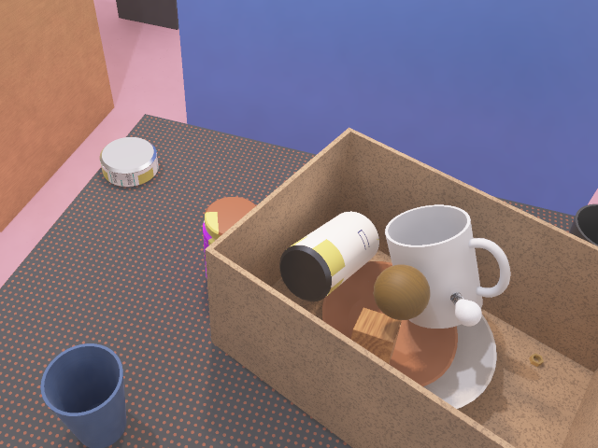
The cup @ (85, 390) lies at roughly 23 inches from the camera.
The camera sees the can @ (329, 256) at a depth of 23 inches.
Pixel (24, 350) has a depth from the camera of 25 inches.
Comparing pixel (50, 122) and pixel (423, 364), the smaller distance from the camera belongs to pixel (423, 364).
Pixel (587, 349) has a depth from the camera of 26 inches.
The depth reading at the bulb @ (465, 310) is 22 inches.
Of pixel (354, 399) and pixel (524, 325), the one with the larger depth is pixel (524, 325).
